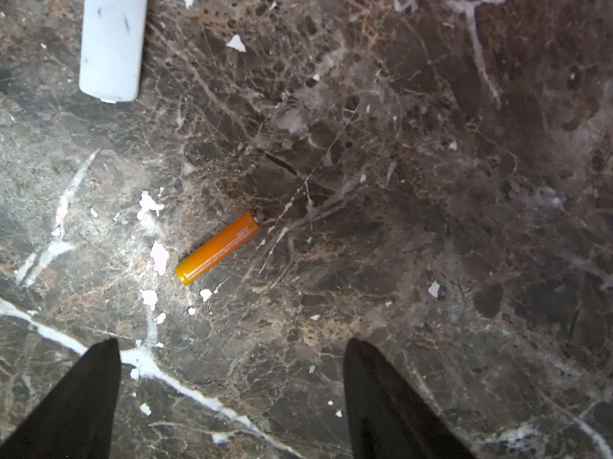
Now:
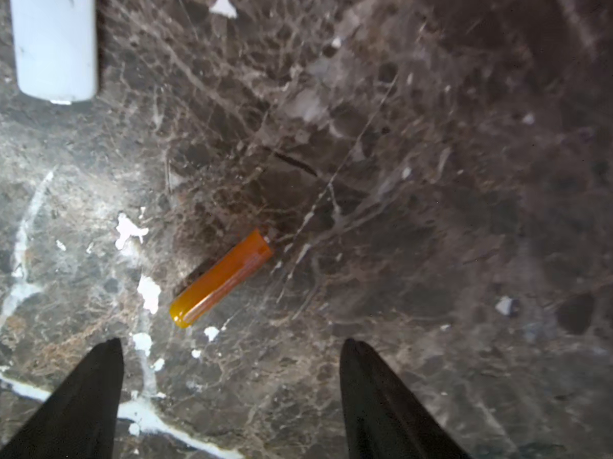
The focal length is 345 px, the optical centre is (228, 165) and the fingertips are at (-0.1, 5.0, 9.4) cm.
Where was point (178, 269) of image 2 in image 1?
[184, 239]
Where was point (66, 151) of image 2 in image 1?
[107, 139]
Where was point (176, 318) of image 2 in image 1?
[178, 279]
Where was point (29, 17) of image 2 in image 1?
[96, 37]
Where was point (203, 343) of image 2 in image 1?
[198, 302]
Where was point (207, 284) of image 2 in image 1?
[205, 253]
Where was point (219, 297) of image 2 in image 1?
[213, 265]
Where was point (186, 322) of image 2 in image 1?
[186, 283]
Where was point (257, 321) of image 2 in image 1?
[242, 287]
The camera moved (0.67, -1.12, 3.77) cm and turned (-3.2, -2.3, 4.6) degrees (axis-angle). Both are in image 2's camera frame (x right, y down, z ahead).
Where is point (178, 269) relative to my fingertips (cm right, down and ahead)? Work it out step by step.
Match in image 1: (184, 239)
Lens distortion: small
Corrected for the turn = (184, 239) rotated by (3.2, 2.3, -4.6) degrees = (204, 222)
Parallax in y = 222 − 269 = -47 px
Pixels from centre = 222 − 165 = 57 px
Depth = (focal length × move down − pixels from centre × move ahead) ÷ parallax = (345 × (-1.12) − 57 × 3.77) ÷ (-47) = (-386.4 − 214.89) ÷ (-47) = -601.29 ÷ (-47) = 12.8 cm
Right of the camera ≈ -1.9 cm
Down from the camera ≈ 3.6 cm
Offset = (right, down, depth) − fingertips = (-1.9, 3.6, 12.8) − (-0.1, 5.0, 9.4) = (-1.8, -1.4, 3.4) cm
Would the fingertips close on that exact spot? no
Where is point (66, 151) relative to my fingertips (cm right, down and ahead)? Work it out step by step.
Match in image 1: (107, 139)
Lens distortion: small
Corrected for the turn = (107, 139) rotated by (3.2, 2.3, -4.6) degrees = (119, 129)
Parallax in x = 119 − 66 = 53 px
Pixels from centre = 119 − 228 = -109 px
Depth = (focal length × move right − pixels from centre × move ahead) ÷ parallax = (345 × 0.67 − (-109) × 3.77) ÷ 53 = (231.15 − (-410.93)) ÷ 53 = 642.08 ÷ 53 = 12.1 cm
Right of the camera = (x − centre x) × depth ÷ focal length = (66 − 228) × 12.1 ÷ 345 = -5.7 cm
Down from the camera = (y − centre y) × depth ÷ focal length = (151 − 165) × 12.1 ÷ 345 = -0.5 cm
Offset = (right, down, depth) − fingertips = (-5.7, -0.5, 12.1) − (-0.1, 5.0, 9.4) = (-5.6, -5.5, 2.7) cm
Would the fingertips close on that exact spot? no
